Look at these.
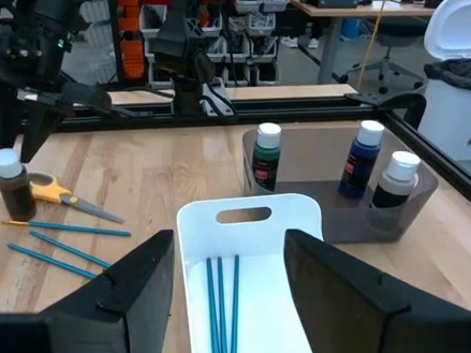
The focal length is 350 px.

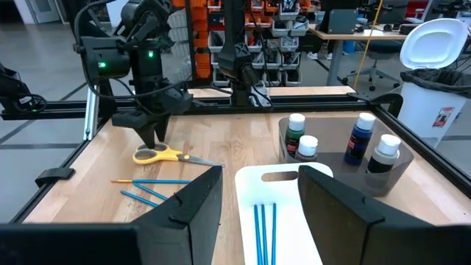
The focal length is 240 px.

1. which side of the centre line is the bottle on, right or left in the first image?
left
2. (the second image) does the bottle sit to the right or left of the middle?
right
